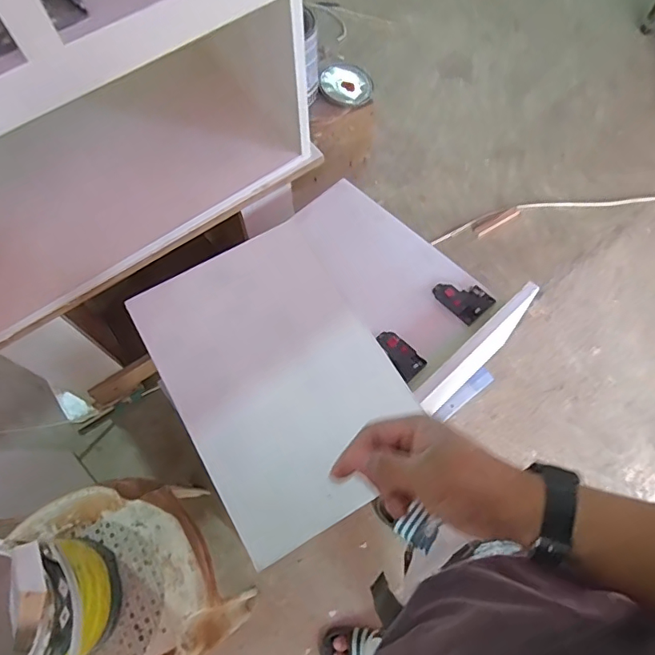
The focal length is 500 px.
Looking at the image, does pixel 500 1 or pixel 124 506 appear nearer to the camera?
pixel 124 506

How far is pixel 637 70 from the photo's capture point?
1617 mm

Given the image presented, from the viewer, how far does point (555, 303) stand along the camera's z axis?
53.80 inches

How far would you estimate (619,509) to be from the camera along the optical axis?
1.071 ft

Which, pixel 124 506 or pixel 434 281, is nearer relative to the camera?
pixel 124 506

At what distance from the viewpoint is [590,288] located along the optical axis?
4.531 feet

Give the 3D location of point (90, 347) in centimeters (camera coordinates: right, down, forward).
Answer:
(-48.9, 4.2, 102.6)

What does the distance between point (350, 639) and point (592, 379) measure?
34.33 inches

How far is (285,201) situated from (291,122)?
209mm

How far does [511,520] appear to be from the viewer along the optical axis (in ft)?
1.06

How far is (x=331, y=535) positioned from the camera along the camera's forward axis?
3.641 ft

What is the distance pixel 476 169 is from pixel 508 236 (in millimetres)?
271

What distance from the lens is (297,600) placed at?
3.560 feet

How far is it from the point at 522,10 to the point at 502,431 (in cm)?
176.3

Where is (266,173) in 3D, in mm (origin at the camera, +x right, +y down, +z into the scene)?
(-110, -278, 894)

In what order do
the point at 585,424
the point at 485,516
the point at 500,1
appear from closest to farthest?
the point at 485,516 → the point at 585,424 → the point at 500,1

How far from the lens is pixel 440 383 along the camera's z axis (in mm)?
790

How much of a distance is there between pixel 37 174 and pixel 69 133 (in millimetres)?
84

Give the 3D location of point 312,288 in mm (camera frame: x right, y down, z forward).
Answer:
(-16, -43, 546)

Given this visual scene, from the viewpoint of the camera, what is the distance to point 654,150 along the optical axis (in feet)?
5.02

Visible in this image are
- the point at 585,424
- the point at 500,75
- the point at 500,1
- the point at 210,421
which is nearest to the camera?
the point at 210,421

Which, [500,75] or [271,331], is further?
[500,75]

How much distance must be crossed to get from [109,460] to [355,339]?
893 mm
